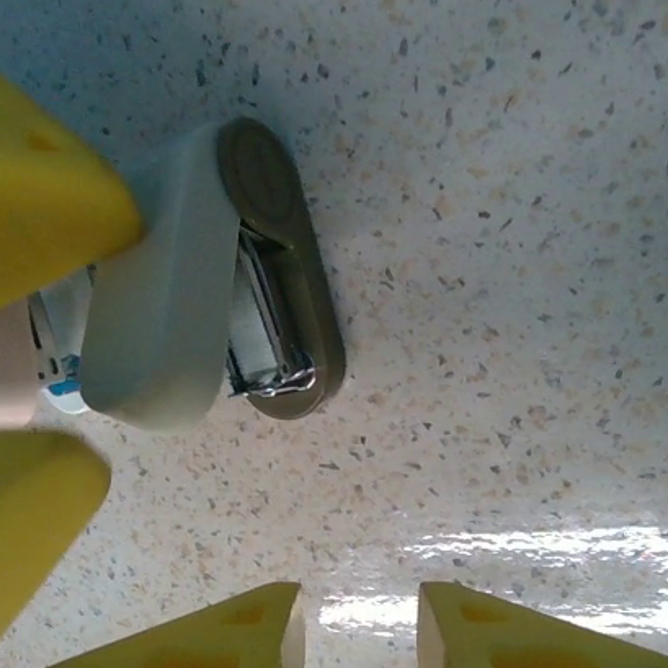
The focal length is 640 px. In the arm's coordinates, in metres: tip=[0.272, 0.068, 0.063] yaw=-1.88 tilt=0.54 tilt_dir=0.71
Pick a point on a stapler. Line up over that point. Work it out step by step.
Stapler: pixel (177, 289)
Where the gripper would land: (474, 487)
Error right in the picture ≈ -0.039 m
Error up in the picture ≈ 0.045 m
Picture right, in the arm's axes = (cos(yaw), sin(yaw)) = (cos(-1.88), sin(-1.88)) = (-0.304, -0.953)
Picture up, in the arm's axes = (-sin(yaw), cos(yaw)) = (0.953, -0.304)
Move = error right × picture right + error up × picture up = -0.039 × (-0.304, -0.953) + 0.045 × (0.953, -0.304) = (0.055, 0.023) m
New position = tip + move = (0.272, 0.068) + (0.055, 0.023) = (0.327, 0.091) m
Length of the move = √(0.055² + 0.023²) = 0.060 m
Lined up to begin with (within 0.02 m)? 0.060 ≥ 0.02, so no
